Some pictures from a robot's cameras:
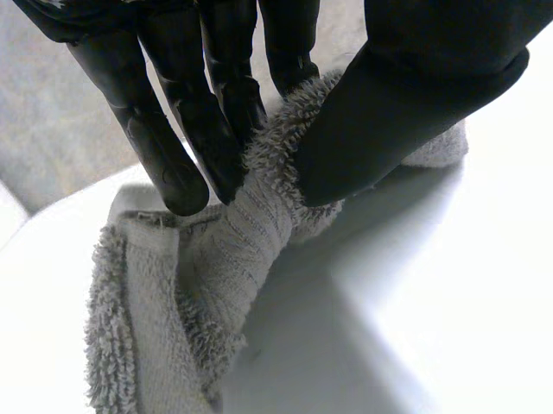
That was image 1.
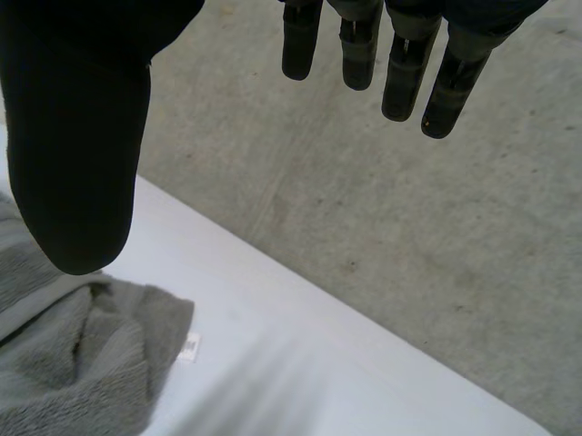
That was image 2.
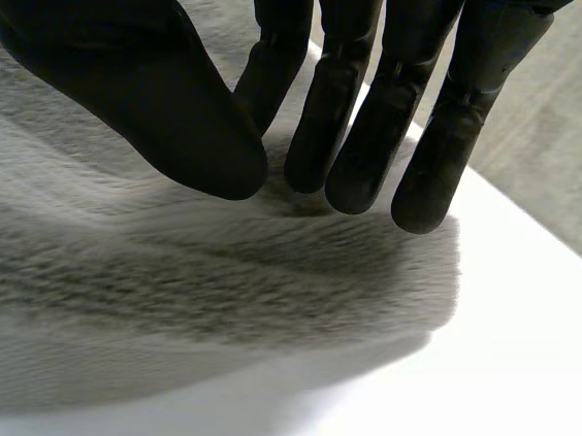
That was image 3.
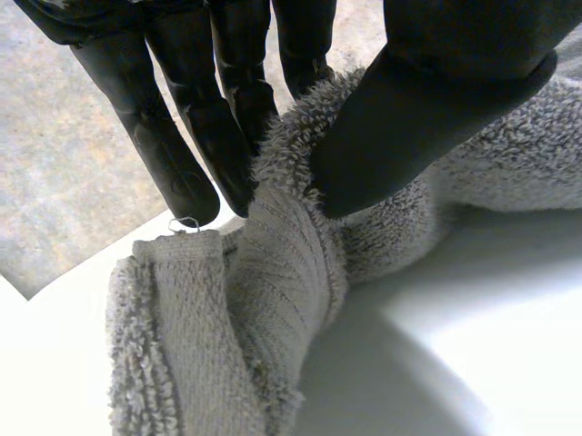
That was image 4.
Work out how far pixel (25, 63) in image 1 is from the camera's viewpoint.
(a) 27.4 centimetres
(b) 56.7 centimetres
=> (b)
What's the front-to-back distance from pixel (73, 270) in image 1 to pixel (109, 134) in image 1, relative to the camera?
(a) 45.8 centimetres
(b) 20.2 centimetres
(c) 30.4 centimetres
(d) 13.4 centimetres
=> (c)
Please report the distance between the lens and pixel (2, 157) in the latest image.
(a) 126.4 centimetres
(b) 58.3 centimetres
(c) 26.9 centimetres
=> (b)
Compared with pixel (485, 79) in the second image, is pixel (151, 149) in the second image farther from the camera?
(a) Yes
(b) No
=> (a)
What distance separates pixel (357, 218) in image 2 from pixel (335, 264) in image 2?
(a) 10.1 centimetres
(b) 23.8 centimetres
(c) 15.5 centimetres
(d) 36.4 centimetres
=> (a)
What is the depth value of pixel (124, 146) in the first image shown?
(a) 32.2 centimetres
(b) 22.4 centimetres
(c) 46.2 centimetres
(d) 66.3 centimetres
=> (d)
